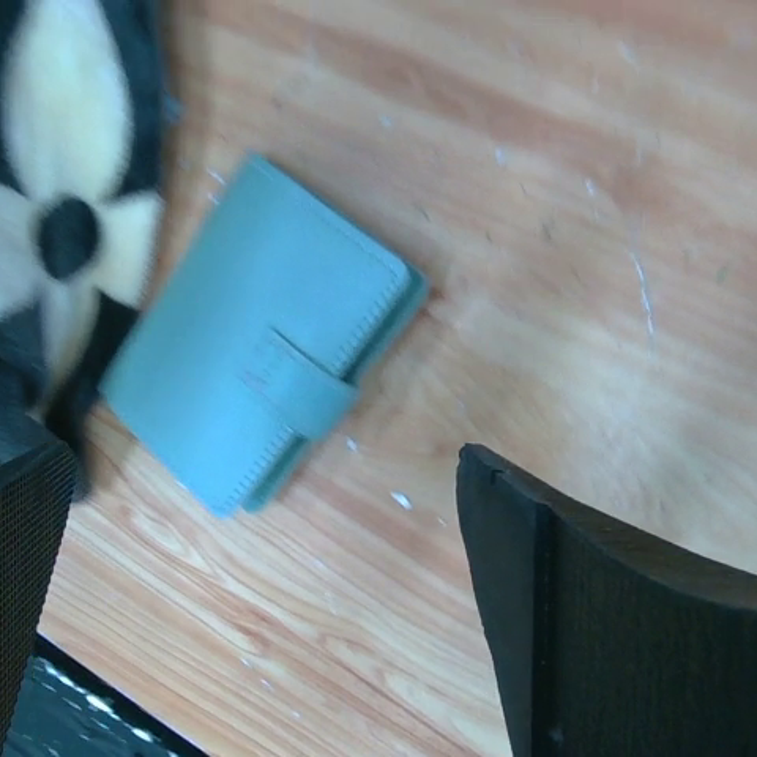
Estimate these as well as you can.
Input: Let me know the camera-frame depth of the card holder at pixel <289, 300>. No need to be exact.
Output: 22cm
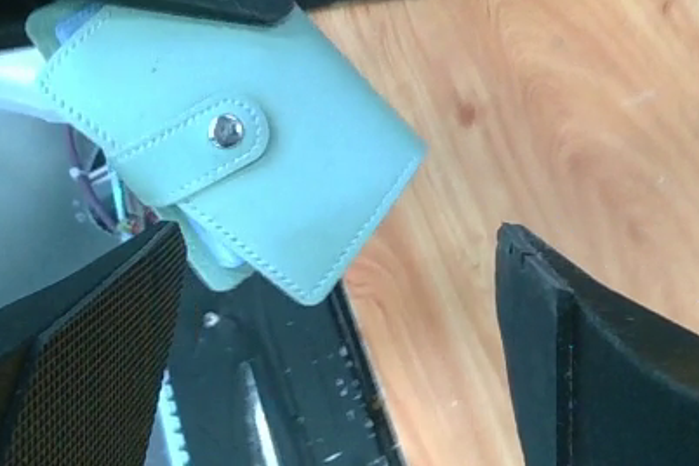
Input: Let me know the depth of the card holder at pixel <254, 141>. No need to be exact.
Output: 21cm
